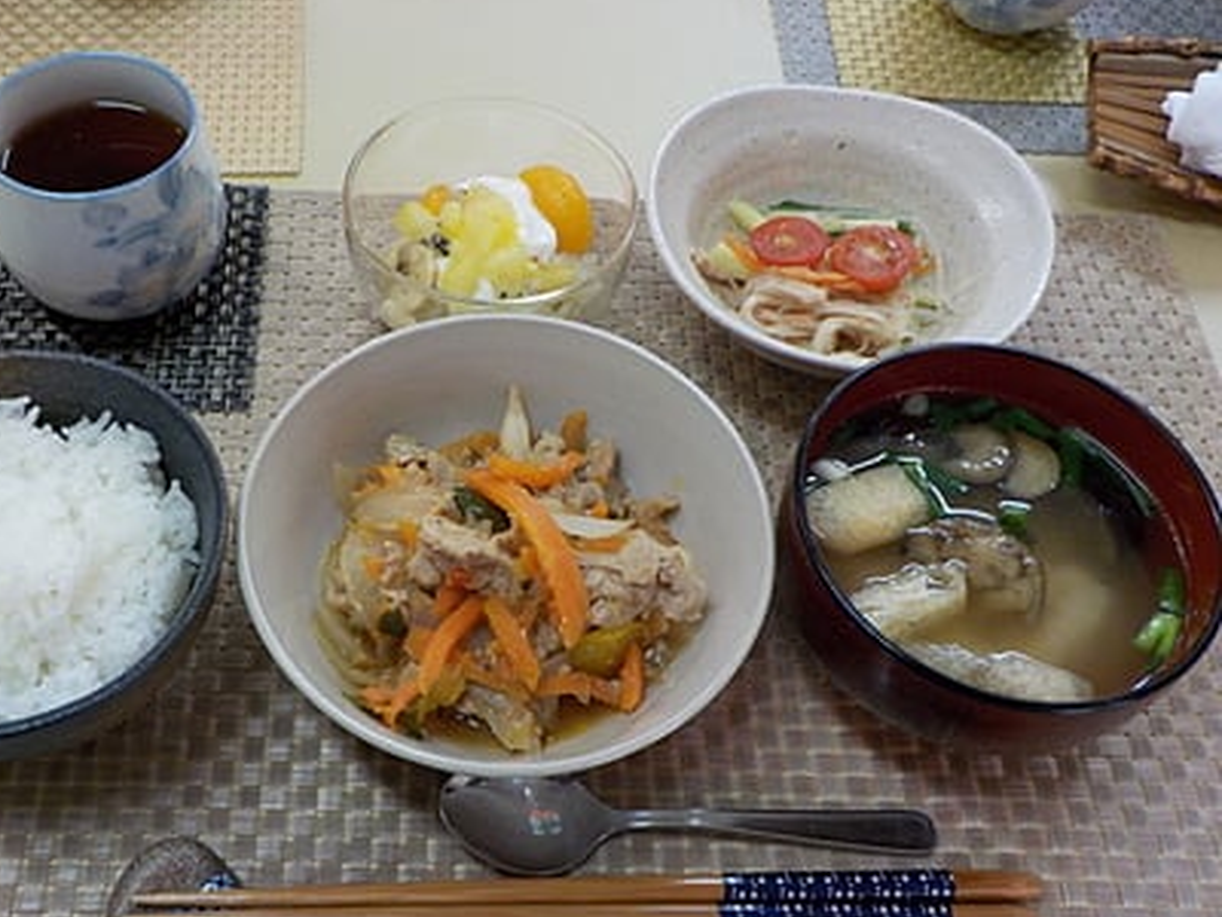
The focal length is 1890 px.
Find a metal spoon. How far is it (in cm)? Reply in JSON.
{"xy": [585, 826], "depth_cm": 48.1}
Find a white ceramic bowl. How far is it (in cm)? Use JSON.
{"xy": [453, 408], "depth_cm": 55.3}
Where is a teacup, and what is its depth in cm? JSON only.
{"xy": [99, 184], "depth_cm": 56.0}
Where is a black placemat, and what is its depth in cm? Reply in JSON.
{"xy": [145, 346], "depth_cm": 58.5}
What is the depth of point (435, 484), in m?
0.527
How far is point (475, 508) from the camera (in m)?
0.515
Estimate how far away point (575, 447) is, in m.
0.549
